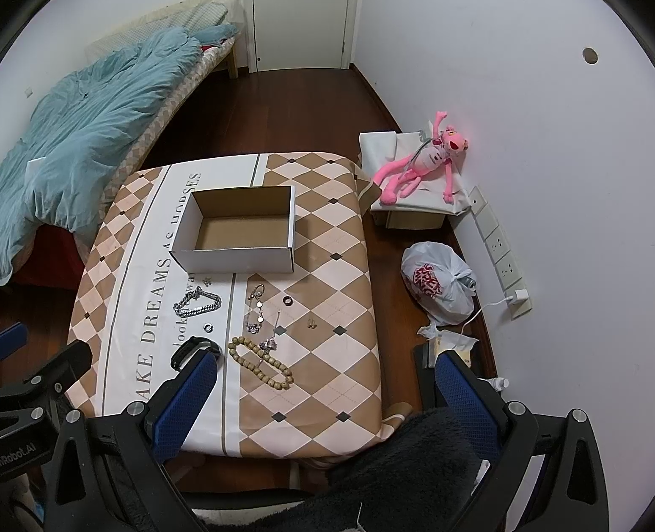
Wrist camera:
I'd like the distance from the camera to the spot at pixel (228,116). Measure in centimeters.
141.8

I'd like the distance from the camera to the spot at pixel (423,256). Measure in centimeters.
82.0

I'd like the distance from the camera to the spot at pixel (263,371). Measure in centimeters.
32.2

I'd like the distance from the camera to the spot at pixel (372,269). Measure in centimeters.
91.9

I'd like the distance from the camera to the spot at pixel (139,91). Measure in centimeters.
56.7

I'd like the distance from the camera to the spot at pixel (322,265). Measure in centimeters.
40.7

